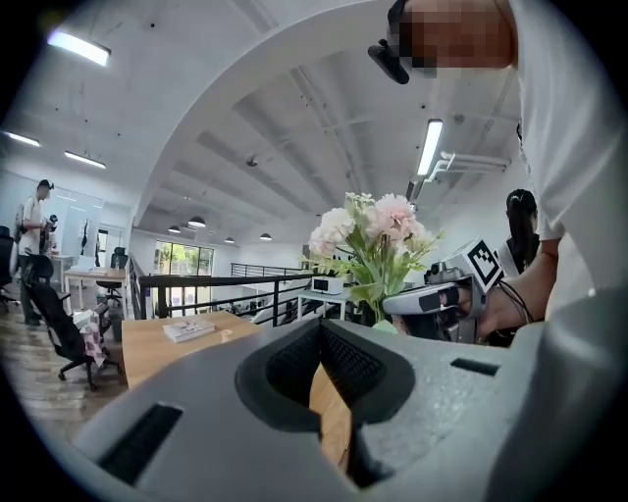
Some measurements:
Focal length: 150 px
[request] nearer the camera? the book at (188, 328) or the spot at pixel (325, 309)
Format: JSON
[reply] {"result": "book at (188, 328)"}
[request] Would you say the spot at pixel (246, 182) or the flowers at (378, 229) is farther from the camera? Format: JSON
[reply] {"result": "spot at pixel (246, 182)"}
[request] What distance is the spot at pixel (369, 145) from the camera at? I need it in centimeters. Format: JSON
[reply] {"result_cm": 238}
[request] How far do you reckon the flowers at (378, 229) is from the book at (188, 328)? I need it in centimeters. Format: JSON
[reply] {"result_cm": 99}
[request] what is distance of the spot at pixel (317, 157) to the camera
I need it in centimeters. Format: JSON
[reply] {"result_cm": 313}
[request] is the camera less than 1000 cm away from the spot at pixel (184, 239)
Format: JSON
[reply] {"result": true}
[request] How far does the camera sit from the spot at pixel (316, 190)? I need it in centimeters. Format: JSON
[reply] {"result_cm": 445}
